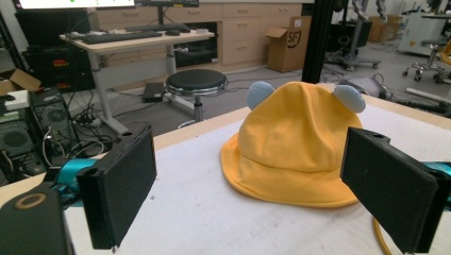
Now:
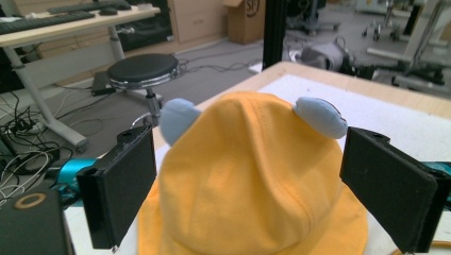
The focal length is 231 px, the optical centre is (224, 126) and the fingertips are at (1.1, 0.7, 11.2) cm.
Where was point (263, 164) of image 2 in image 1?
[312, 119]
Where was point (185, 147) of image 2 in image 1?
[262, 109]
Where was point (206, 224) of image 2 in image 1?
[274, 150]
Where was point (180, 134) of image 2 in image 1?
[260, 101]
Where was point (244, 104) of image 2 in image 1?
[303, 85]
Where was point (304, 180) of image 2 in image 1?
[335, 135]
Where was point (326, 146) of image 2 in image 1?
[350, 119]
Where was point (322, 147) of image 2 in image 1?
[348, 120]
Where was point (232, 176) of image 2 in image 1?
[291, 127]
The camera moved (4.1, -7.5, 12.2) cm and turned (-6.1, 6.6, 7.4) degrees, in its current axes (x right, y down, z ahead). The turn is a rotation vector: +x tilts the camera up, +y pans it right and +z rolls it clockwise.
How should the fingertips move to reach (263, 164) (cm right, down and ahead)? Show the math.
Same point in image 1: (312, 119)
Lens distortion: small
Corrected for the turn = (312, 119) rotated by (6.1, -6.6, -7.4) degrees = (280, 86)
Parallax in y = 86 - 164 = -78 px
Pixels from centre = 86 - 126 = -40 px
Depth = (focal length · move down - pixels from centre · move ahead) / parallax = (231 · (-7.5) - (-40) · 12.2) / (-78) = (-1732.5 - (-488)) / (-78) = -1244.5 / (-78) = 16.0 cm
Right of the camera = (x - centre x) · depth / focal length = (263 - 224) · 16.0 / 231 = 2.7 cm
Down from the camera = (y - centre y) · depth / focal length = (164 - 126) · 16.0 / 231 = 2.6 cm
Offset = (right, down, depth) - fingertips = (2.7, 2.6, 16.0) - (1.1, 0.7, 11.2) = (1.6, 1.9, 4.8) cm
If I closed now, would that point be between the fingertips? no
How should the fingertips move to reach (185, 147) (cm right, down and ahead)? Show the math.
Same point in image 1: (262, 109)
Lens distortion: small
Corrected for the turn = (262, 109) rotated by (6.1, -6.6, -7.4) degrees = (231, 81)
Parallax in y = 81 - 147 = -66 px
Pixels from centre = 81 - 126 = -45 px
Depth = (focal length · move down - pixels from centre · move ahead) / parallax = (231 · (-7.5) - (-45) · 12.2) / (-66) = (-1732.5 - (-549)) / (-66) = -1183.5 / (-66) = 17.9 cm
Right of the camera = (x - centre x) · depth / focal length = (185 - 224) · 17.9 / 231 = -3.0 cm
Down from the camera = (y - centre y) · depth / focal length = (147 - 126) · 17.9 / 231 = 1.6 cm
Offset = (right, down, depth) - fingertips = (-3.0, 1.6, 17.9) - (1.1, 0.7, 11.2) = (-4.1, 0.9, 6.7) cm
If I closed now, would that point be between the fingertips? no
